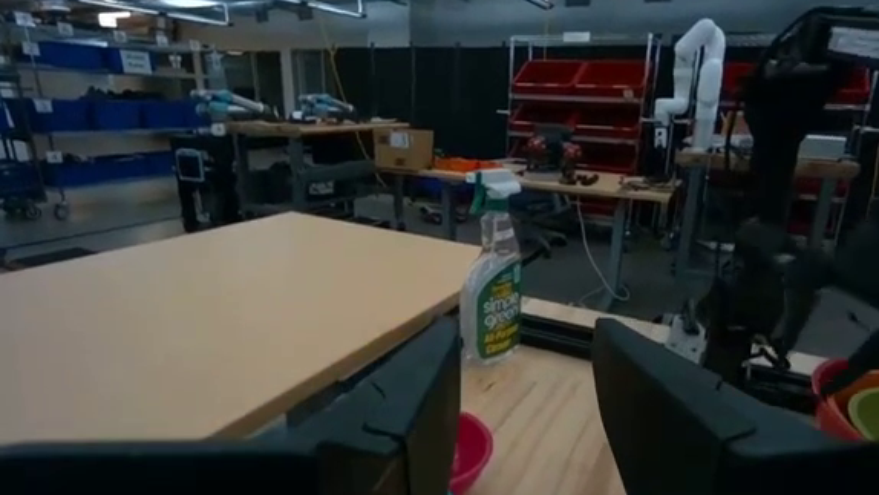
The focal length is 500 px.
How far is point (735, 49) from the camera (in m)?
3.485
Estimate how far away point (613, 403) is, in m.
0.094
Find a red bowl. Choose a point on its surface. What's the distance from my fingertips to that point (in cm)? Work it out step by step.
Where the fingertips would meet: pixel (539, 344), depth ~ 11.0 cm
Red bowl: pixel (475, 437), depth ~ 51.4 cm
Ahead = object depth - fingertip depth = 51.4 - 11.0 = 40.4 cm
Right of the fingertips ~ -2.9 cm
Down from the fingertips ~ 16.8 cm
Total distance = sqrt(ahead**2 + right**2 + down**2) = sqrt(40.4**2 + (-2.9)**2 + 16.8**2) = 43.8 cm
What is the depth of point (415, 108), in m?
4.434
